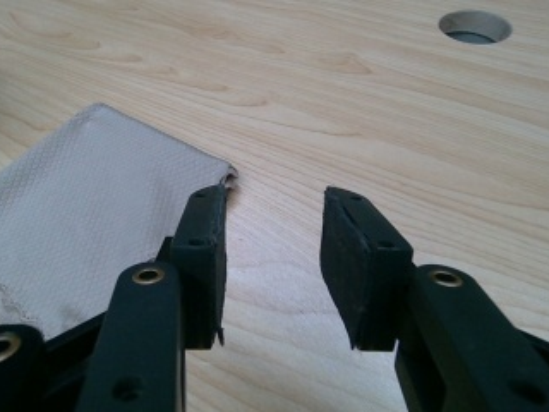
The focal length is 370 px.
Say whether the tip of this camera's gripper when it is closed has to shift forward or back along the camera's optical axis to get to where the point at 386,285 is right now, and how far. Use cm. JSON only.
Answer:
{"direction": "back", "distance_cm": 4.0}

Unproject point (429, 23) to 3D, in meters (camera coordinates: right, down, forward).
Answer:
(0.119, -0.141, 0.296)

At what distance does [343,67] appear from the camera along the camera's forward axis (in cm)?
26.5

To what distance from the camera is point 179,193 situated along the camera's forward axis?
202 mm

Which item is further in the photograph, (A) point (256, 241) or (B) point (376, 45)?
(B) point (376, 45)

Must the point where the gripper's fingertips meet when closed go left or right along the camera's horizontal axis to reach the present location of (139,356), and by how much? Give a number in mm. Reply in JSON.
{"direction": "left", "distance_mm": 19}

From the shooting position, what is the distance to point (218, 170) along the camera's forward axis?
0.207 m

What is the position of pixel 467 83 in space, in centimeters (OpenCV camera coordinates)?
(12.4, -7.9, 25.0)

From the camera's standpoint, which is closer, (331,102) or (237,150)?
(237,150)

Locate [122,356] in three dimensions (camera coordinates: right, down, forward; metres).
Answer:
(-0.022, 0.022, 0.052)

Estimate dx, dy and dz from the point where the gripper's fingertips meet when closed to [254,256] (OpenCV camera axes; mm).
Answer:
(-9, 16, 66)

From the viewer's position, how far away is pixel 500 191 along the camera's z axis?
19.7 cm

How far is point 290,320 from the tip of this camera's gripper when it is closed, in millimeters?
62

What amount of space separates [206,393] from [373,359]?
6.7 centimetres

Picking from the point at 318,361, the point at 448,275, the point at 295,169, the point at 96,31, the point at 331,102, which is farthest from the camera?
the point at 96,31

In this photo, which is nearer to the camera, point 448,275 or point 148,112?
point 448,275

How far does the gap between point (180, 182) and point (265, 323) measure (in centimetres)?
9.2

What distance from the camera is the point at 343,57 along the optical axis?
273 millimetres

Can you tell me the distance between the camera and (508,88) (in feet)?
0.804

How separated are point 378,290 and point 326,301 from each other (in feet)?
0.312

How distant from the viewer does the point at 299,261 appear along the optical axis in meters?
0.176

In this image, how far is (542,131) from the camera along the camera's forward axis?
22.1cm

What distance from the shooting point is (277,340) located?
154 millimetres

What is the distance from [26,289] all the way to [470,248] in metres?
0.210

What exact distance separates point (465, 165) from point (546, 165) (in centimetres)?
4.0

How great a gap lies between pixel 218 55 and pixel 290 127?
0.327 ft

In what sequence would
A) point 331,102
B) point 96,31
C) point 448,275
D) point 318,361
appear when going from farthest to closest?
point 96,31
point 331,102
point 318,361
point 448,275
